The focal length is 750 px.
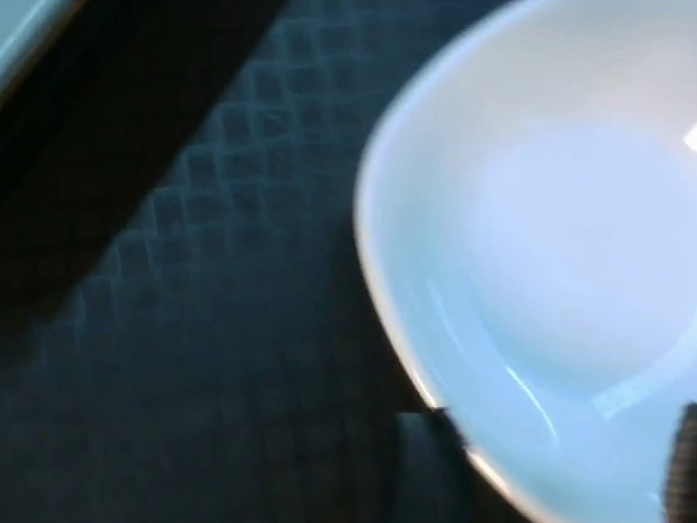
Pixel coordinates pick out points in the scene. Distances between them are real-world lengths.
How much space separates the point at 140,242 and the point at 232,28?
2.61 inches

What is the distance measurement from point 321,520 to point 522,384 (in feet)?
0.214

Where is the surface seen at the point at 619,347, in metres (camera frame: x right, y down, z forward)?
(0.074, 0.024, 0.215)

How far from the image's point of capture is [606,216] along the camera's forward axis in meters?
0.218

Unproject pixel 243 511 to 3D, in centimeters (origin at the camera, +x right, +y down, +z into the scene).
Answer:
(-2.8, 6.6, 19.7)

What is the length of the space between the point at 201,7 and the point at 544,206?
0.111 meters

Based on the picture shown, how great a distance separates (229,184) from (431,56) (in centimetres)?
7.1

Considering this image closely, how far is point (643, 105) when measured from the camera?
0.217 m

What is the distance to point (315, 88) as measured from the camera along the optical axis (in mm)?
218

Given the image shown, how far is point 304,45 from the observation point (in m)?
0.219

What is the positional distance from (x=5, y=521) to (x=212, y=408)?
5.9cm

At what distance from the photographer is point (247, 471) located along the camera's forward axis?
0.655 ft

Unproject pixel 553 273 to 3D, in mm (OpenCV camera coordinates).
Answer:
(56, 3, 213)

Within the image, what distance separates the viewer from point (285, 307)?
0.207 m

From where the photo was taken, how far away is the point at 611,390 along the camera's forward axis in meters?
0.213

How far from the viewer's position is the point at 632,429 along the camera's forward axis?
8.26 inches

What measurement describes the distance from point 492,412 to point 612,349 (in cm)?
4.1

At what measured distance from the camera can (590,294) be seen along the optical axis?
0.215 meters
